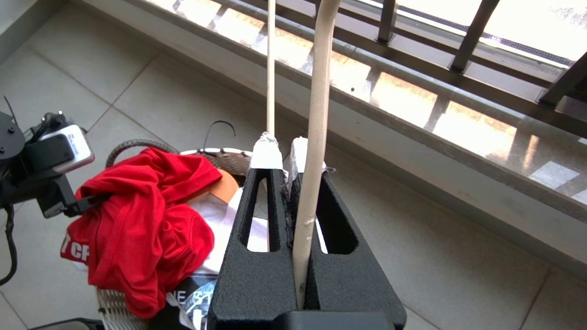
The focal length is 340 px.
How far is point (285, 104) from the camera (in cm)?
89.2
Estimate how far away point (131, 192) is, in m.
0.479
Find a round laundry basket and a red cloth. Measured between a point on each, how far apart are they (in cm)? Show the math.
Round laundry basket: at (124, 327), depth ≈ 51.8 cm
Red cloth: at (141, 239), depth ≈ 44.6 cm
Offset across the image ≈ 16.0 cm
Depth offset = 51.8 − 44.6 = 7.2 cm
Total distance = √(offset across the image² + depth offset²) = √(16.0² + 7.2²) = 17.5 cm
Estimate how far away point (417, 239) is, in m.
0.784
